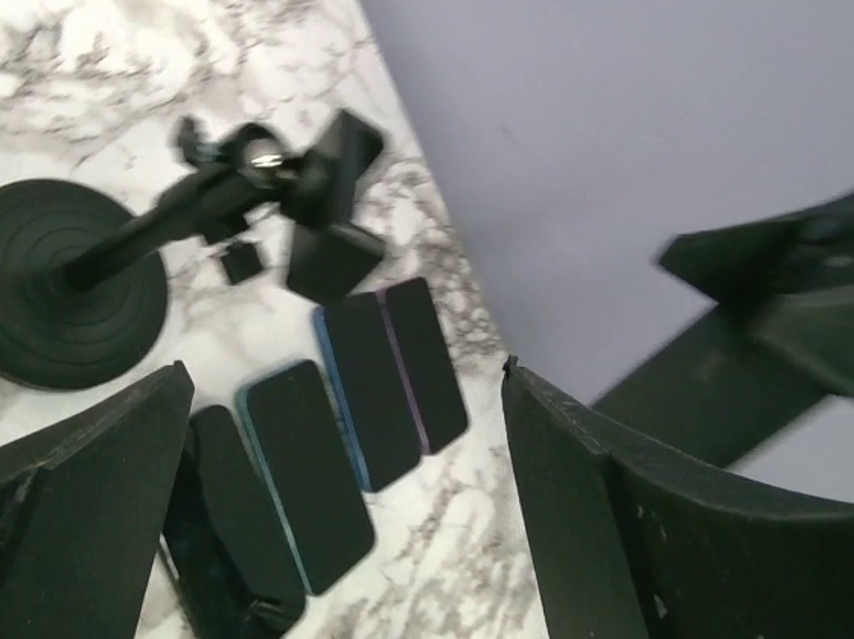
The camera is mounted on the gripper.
Input: Relative to the stand at pixel (50, 274), is the camera's pointing error a rightward one?
(A) no
(B) yes
Output: B
Input: If the black phone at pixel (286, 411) were slid straight up to the top edge of the photo, would it still be in the left half?
(A) yes
(B) no
Output: A
